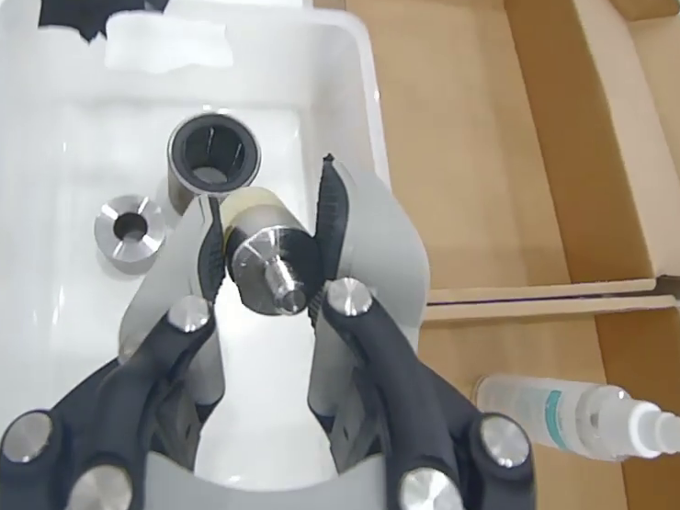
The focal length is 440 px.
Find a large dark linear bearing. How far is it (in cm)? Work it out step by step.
Position in the image: (212, 150)
Endpoints: (168, 172), (254, 138)
Apparent size = sqrt((254 - 168)**2 + (172 - 138)**2) = 92 px
True size ~ 5.0 cm
Depth = focal length * true size / apparent size = 440 * 5.0 / 92 = 23.9 cm
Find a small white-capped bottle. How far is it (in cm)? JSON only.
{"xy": [605, 423], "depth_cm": 21.0}
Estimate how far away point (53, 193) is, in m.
0.28
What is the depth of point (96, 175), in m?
0.29
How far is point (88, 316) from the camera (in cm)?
26.9
